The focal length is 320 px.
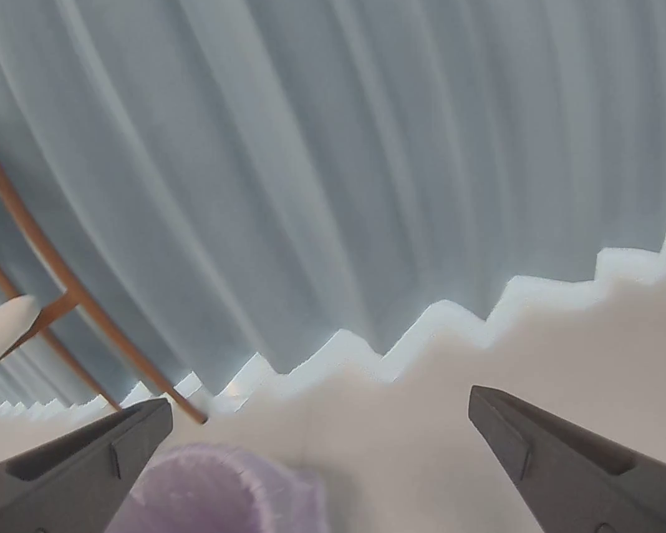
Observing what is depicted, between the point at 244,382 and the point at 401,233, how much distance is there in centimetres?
48.3

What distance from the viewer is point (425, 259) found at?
597mm

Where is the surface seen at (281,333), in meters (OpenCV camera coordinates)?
(-0.101, 0.133, 0.632)

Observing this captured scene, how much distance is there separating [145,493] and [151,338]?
1.516ft

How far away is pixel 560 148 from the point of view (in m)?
0.412

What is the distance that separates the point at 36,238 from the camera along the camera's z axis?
1.324ft

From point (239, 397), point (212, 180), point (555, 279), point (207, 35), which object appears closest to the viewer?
point (207, 35)

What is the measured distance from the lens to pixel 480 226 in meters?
0.496

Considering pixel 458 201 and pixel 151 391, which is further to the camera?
pixel 151 391

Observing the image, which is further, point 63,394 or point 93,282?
point 63,394

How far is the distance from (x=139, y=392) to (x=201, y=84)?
31.54 inches

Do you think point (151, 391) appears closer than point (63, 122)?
No

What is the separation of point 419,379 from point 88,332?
78.4cm

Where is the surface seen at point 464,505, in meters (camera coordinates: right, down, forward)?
(0.178, 0.323, 0.364)

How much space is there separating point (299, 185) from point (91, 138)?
0.374 meters

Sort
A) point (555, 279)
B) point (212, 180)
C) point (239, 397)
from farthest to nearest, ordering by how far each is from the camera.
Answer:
point (239, 397)
point (555, 279)
point (212, 180)

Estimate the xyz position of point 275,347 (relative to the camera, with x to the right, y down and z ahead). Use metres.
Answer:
(-0.115, 0.164, 0.638)

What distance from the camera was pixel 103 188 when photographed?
48.2 cm

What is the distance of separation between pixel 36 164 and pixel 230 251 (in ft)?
1.538

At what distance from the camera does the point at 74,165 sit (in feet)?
1.469

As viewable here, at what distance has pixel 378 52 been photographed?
397mm

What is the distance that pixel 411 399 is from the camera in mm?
540

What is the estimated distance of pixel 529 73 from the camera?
36.3 centimetres
